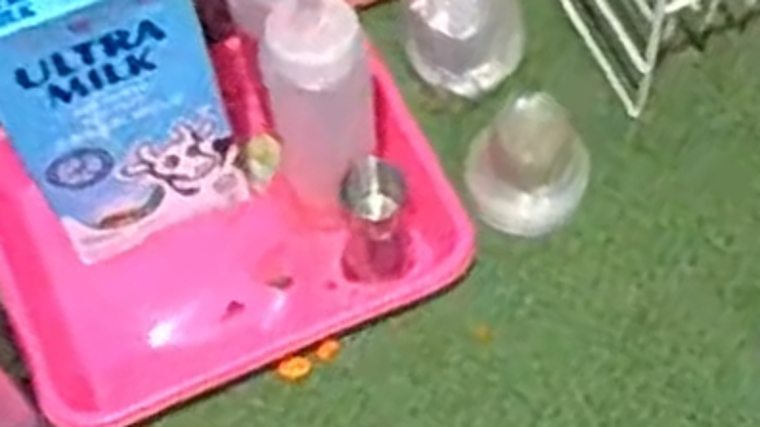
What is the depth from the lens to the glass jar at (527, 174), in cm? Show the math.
Edge pixels: (527, 92), (527, 238)
True span across the view: about 7.6 cm
Apparent span = 238 - 92 = 146 px
Focal length: about 1330 px
Depth = focal length * true span / apparent span = 1330 * 7.6 / 146 = 69.2 cm
